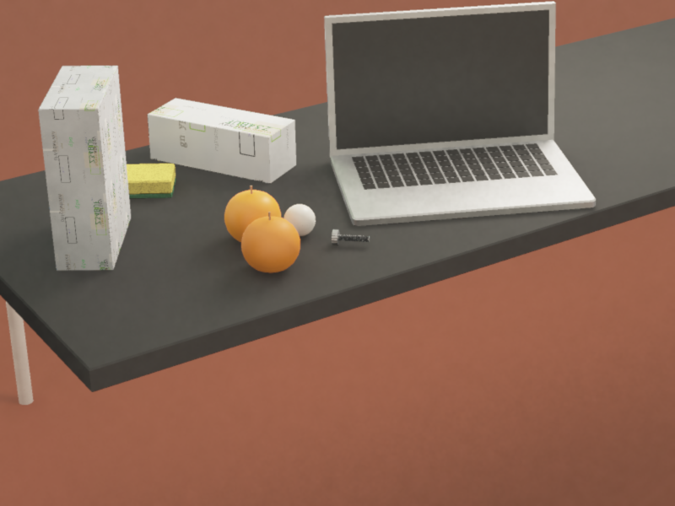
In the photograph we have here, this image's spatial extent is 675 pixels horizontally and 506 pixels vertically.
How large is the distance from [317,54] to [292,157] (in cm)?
284.7

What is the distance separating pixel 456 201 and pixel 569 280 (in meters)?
1.550

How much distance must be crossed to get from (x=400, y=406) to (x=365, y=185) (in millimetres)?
1061

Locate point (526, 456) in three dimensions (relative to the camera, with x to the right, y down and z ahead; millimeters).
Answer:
(352, 379, 2850)

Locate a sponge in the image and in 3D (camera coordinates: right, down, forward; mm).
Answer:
[151,180], at (-247, -96, 2030)

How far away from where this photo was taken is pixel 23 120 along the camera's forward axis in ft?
14.590

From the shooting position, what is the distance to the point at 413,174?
206.6cm

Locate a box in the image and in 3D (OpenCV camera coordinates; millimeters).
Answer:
(222, 140), at (-157, -153, 2086)

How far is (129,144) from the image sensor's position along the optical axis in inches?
167.84

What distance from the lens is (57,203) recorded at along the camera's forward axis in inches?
71.44

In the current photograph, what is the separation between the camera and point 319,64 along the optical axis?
190.20 inches

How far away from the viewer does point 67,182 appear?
5.912ft

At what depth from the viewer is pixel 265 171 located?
207.2 cm

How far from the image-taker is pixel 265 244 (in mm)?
1799

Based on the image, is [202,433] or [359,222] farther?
[202,433]

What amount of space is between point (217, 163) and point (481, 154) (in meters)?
0.365

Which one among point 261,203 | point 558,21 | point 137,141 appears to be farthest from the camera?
point 558,21

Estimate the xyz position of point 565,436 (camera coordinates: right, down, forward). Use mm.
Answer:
(433, 348, 2908)
